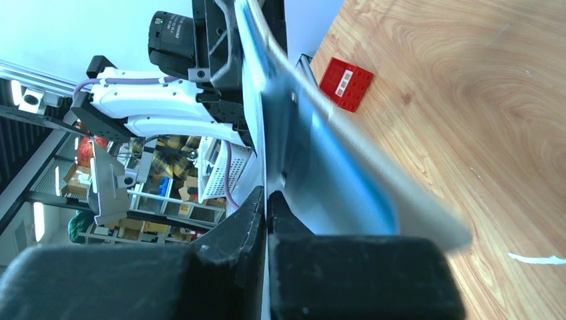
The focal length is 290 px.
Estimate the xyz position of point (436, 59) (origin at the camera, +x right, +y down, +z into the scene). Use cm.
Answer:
(17.6, -11.1, 31.9)

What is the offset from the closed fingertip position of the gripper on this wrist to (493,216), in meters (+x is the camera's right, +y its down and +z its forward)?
(0.175, 0.028, 0.075)

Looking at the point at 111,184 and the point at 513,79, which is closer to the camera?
the point at 513,79

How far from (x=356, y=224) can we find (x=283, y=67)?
2.67 inches

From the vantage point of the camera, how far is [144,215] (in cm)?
414.7

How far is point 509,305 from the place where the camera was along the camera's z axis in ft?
0.66

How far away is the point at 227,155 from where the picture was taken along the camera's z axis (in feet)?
2.79

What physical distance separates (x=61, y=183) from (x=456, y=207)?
5119 mm

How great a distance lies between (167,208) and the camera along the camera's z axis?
4.21m

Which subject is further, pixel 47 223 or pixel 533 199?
pixel 47 223

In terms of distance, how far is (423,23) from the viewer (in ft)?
1.16

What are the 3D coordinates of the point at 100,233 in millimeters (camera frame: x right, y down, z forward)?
(-2933, 1220, 4635)

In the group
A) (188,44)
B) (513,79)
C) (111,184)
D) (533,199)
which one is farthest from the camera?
(111,184)

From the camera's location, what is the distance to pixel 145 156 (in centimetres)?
83.6

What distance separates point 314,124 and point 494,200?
200 millimetres

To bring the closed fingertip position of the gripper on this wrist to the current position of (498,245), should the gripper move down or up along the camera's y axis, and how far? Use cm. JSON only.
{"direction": "down", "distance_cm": 4.9}

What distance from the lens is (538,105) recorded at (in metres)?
0.22

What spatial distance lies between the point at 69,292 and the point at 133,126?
50.2 centimetres

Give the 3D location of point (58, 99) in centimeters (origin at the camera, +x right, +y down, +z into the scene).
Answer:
(-55.5, -14.7, 71.0)

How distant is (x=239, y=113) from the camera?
1.205 ft

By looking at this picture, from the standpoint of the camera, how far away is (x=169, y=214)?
421.2cm

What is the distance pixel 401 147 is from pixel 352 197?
0.836 feet

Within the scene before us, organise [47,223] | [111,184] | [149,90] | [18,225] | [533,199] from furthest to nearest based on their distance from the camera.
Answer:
[47,223] > [18,225] > [111,184] > [149,90] > [533,199]

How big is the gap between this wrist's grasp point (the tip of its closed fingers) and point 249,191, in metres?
0.69

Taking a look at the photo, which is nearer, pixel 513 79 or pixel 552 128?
pixel 552 128

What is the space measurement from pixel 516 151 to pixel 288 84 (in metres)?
0.21

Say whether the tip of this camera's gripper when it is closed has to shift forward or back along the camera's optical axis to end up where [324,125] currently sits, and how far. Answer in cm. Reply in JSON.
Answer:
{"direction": "back", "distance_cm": 4.1}
